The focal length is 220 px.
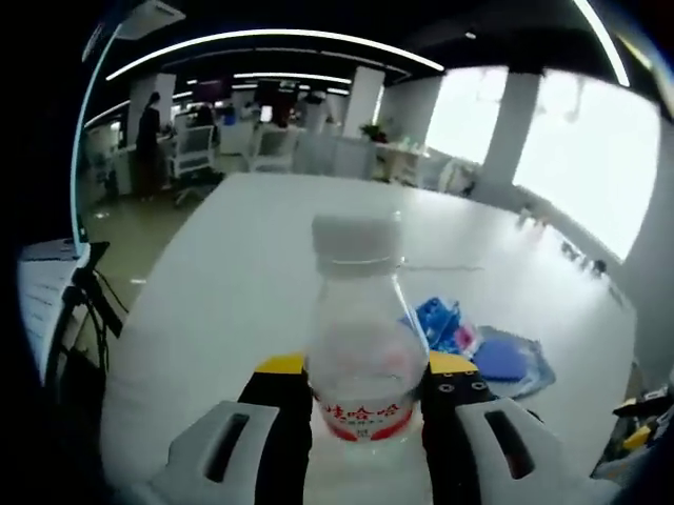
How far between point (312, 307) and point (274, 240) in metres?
0.20

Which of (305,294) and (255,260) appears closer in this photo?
(305,294)

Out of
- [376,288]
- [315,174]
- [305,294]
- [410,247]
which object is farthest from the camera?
[315,174]

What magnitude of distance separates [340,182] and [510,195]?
2495mm

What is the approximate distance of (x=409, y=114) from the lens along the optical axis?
13.902 feet

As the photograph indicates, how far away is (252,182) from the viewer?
0.70m

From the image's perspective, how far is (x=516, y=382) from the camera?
236 millimetres

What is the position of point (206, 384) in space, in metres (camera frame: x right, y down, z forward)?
(-0.169, 0.141, 0.177)

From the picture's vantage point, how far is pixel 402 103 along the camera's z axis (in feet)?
14.44

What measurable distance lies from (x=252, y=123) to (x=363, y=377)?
16.938ft

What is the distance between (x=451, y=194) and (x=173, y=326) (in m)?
3.14

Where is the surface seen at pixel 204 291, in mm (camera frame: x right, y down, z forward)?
(-237, 52, 284)

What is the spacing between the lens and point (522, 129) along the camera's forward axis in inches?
74.72

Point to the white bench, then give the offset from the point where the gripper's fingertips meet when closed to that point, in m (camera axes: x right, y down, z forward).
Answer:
(263, 263), offset (-0.164, -0.042, 0.246)

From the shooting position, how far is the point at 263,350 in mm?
238

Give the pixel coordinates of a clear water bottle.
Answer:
(362,347)

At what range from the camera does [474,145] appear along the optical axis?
279.3 cm

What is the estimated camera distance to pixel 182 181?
194.7cm

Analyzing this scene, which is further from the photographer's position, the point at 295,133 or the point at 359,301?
the point at 295,133
